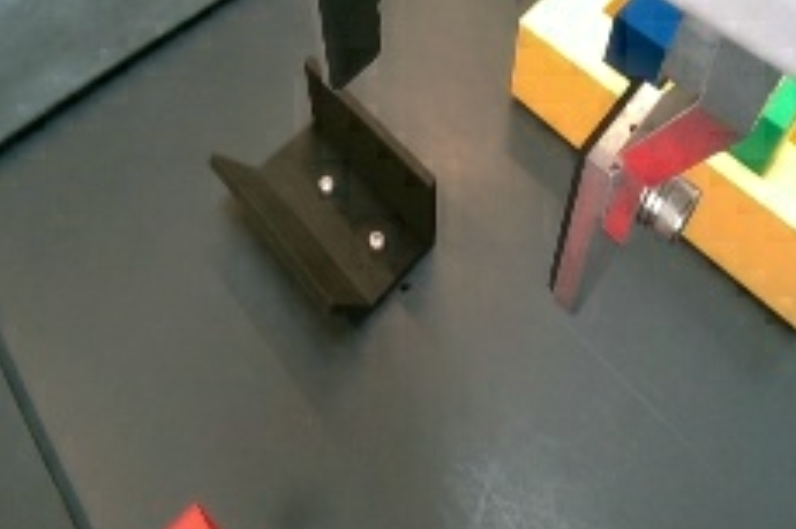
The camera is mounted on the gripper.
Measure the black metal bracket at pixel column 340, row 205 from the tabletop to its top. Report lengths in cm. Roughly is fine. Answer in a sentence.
I'd say 5cm.
